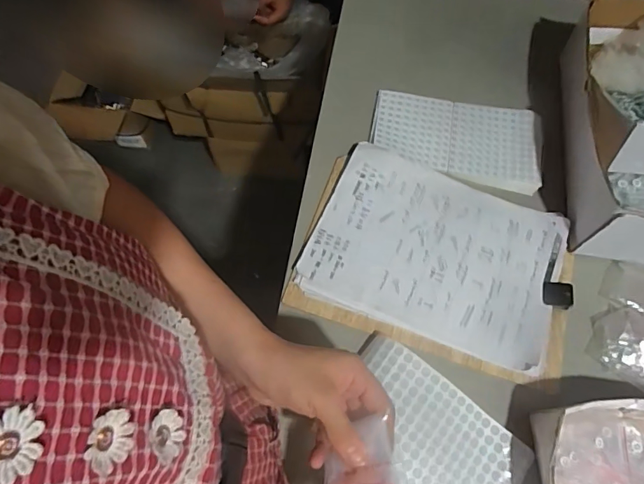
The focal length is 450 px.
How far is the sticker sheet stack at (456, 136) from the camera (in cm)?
61.5
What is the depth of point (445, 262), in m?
0.535
